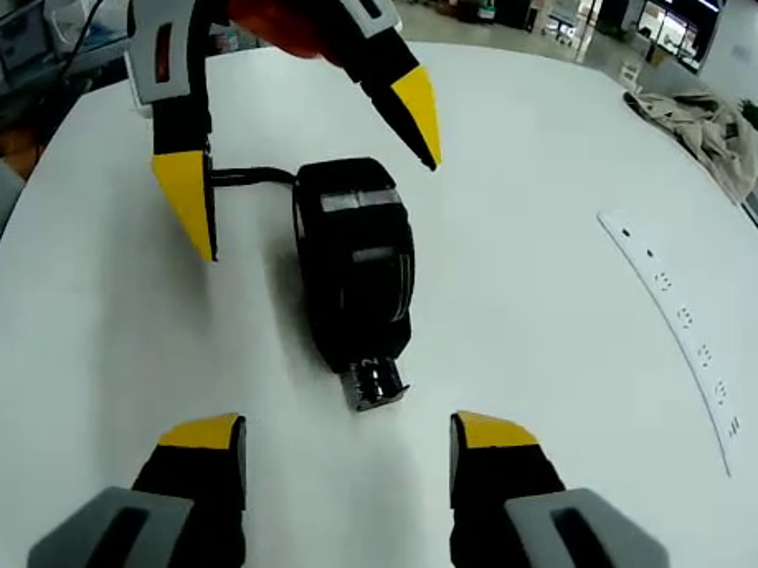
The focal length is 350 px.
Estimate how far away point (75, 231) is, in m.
0.224
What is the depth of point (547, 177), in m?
0.301
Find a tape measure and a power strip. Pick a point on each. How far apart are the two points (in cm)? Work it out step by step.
Tape measure: pixel (349, 212), depth ≈ 13.5 cm
Power strip: pixel (631, 241), depth ≈ 25.6 cm
Difference in the image plane ≈ 27.1 cm
Depth difference = 25.6 - 13.5 = 12.1 cm
Distance = sqrt(difference in the image plane^2 + depth difference^2) = sqrt(27.1^2 + 12.1^2) = 29.7 cm
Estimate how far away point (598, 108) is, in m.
0.465
